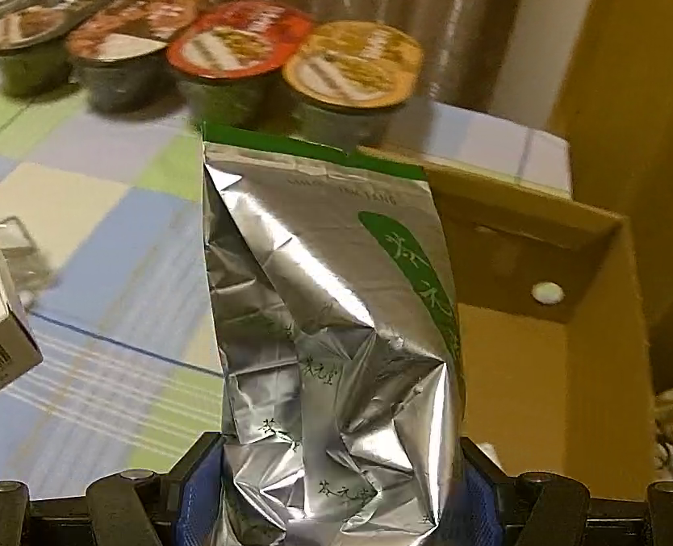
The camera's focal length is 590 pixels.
Can you tell how far pixel (x=37, y=532) is from the camera?
~7.9 centimetres.
Pixel (x=149, y=209) to pixel (x=622, y=139), how far?
~57.6 centimetres.
From this vantage point, how far off is pixel (x=170, y=27)?
~64.4 centimetres.
Which of these is closer to the viewer: pixel (x=272, y=512) or pixel (x=295, y=170)?
Pixel (x=272, y=512).
Next: pixel (x=374, y=205) or pixel (x=149, y=209), which is closer to the camera?
Pixel (x=374, y=205).
How far does the camera sit from pixel (x=622, y=139)?
~70.4 centimetres.
